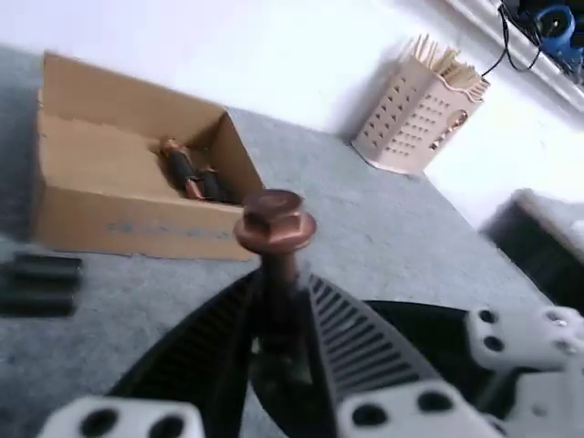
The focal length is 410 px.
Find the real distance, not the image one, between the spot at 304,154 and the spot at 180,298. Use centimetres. 25.7 centimeters
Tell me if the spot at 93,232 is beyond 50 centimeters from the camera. Nope
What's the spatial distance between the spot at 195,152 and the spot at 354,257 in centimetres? 17.6 centimeters
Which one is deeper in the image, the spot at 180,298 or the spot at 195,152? The spot at 195,152
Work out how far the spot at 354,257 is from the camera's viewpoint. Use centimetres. 36.5 centimeters
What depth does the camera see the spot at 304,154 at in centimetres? 45.7 centimeters
